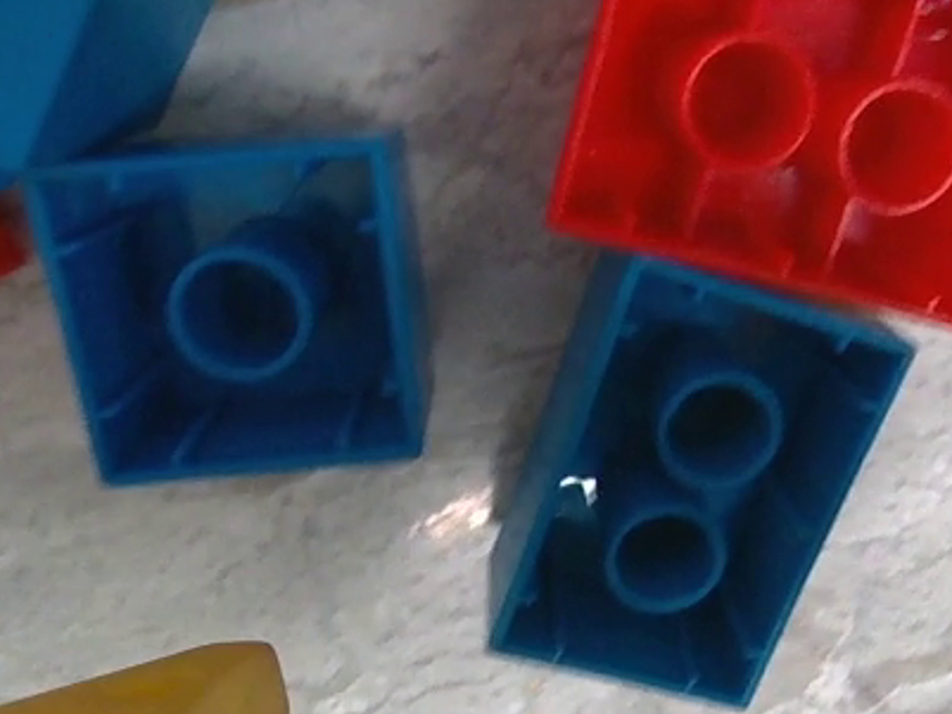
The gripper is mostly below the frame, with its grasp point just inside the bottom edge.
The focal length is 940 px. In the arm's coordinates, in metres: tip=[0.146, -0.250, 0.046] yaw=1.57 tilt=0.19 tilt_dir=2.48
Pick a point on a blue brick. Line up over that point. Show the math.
Blue brick: pixel (699, 475)
Going straight down, the gripper lands at: (614, 617)
Offset right in the image ~ 0.009 m
Offset up in the image ~ 0.018 m
Image right, in the arm's axes = (cos(yaw), sin(yaw)) = (cos(1.57), sin(1.57)) = (0.001, 1.000)
Image up, in the arm's axes = (-sin(yaw), cos(yaw)) = (-1.000, 0.001)
Move = offset right * image right + offset up * image up = 0.009 * (0.001, 1.000) + 0.018 * (-1.000, 0.001) = (-0.018, 0.009) m
New position = tip + move = (0.146, -0.250) + (-0.018, 0.009) = (0.128, -0.241) m
Length of the move = sqrt((-0.018)**2 + 0.009**2) = 0.02012 m
Already lined up (within 0.02 m)? 0.02012 >= 0.02, so no
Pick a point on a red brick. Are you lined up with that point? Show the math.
Red brick: pixel (829, 138)
Going straight down, the gripper lands at: (614, 617)
Offset right in the image ~ 0.022 m
Offset up in the image ~ 0.053 m
Image right, in the arm's axes = (cos(yaw), sin(yaw)) = (cos(1.57), sin(1.57)) = (0.001, 1.000)
Image up, in the arm's axes = (-sin(yaw), cos(yaw)) = (-1.000, 0.001)
Move = offset right * image right + offset up * image up = 0.022 * (0.001, 1.000) + 0.053 * (-1.000, 0.001) = (-0.053, 0.022) m
New position = tip + move = (0.146, -0.250) + (-0.053, 0.022) = (0.093, -0.228) m
Length of the move = sqrt((-0.053)**2 + 0.022**2) = 0.057 m
Lined up (within 0.02 m)? 0.057 >= 0.02, so no
